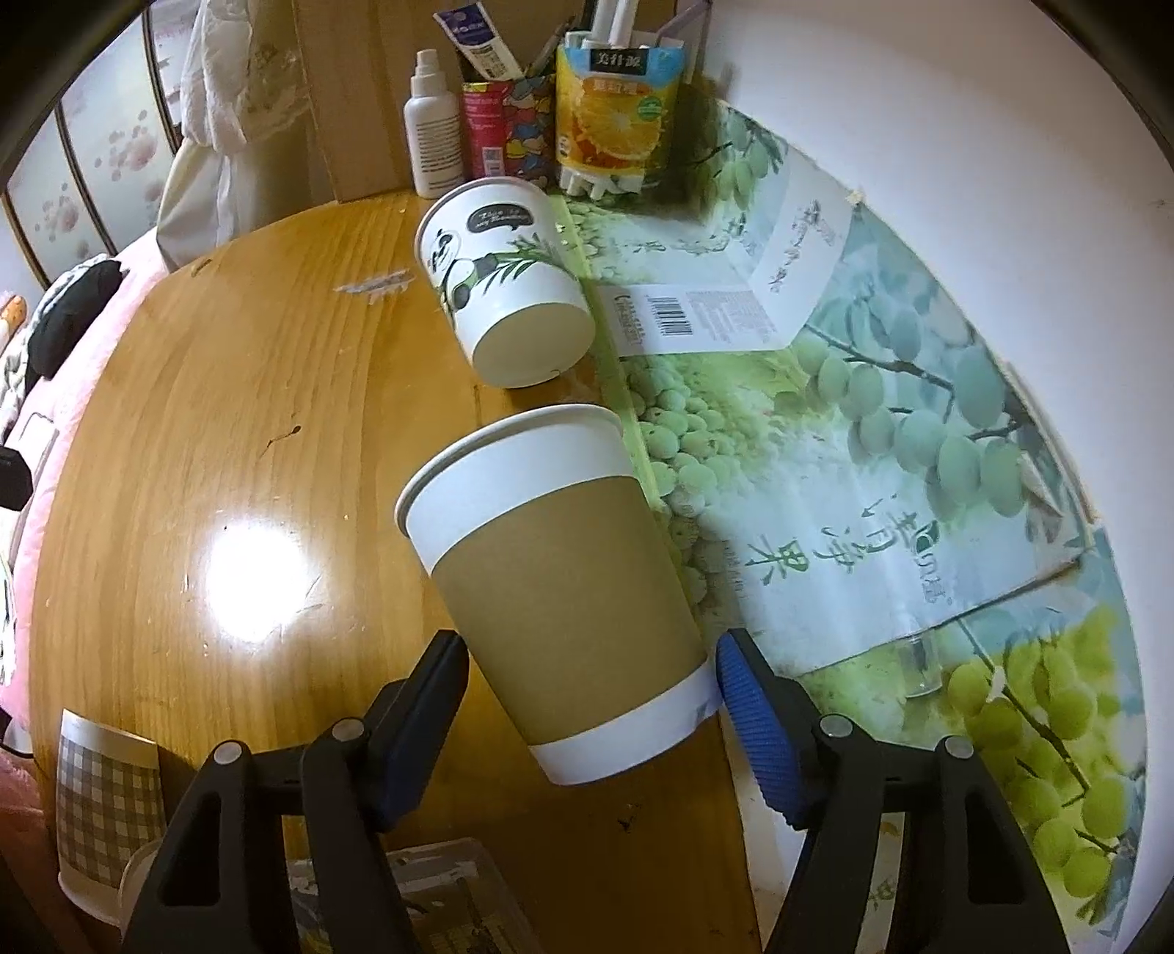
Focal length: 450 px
How far away from the viewer does the fruit poster near x=881, y=412 sit, in centimeters? Digits only.

16.0

Does the brown sleeve near x=558, y=588 stretch wider than 4cm? (yes/no)

yes

Camera distance of the brown sleeve near x=558, y=588, in centimeters? Digits only.

9.4

Find the depth of the panda cup near x=507, y=287. Measure in centimeters. Digits only.

14.9

